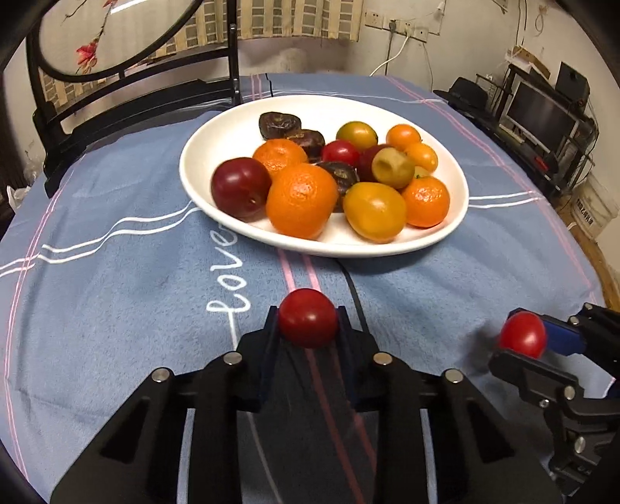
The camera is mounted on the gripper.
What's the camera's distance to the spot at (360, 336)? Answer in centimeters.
9.2 centimeters.
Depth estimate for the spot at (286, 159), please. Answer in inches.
6.1 inches.
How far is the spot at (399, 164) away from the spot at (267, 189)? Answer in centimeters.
8.4 centimeters.
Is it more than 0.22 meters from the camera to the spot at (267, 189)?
No.
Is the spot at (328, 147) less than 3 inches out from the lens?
No.
